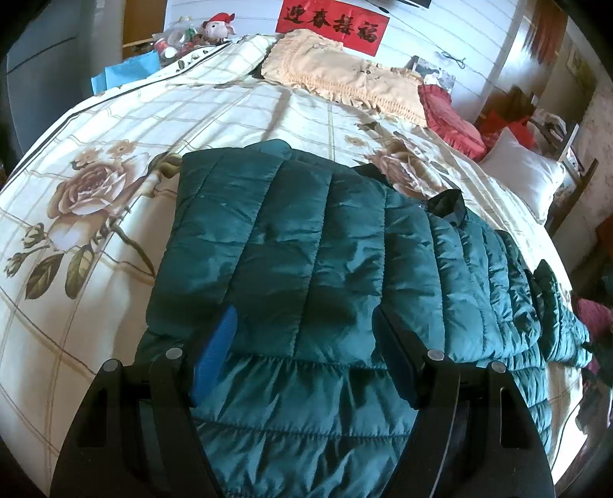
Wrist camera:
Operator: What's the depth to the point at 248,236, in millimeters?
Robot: approx. 148 mm
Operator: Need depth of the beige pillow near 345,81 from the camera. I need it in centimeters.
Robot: approx. 67.9 cm
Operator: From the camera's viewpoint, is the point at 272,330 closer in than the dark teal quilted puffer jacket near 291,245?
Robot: yes
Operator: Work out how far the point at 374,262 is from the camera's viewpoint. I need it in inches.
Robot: approx. 6.1 in
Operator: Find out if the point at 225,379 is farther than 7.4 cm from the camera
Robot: yes
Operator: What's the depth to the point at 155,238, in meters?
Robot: approx. 0.186 m
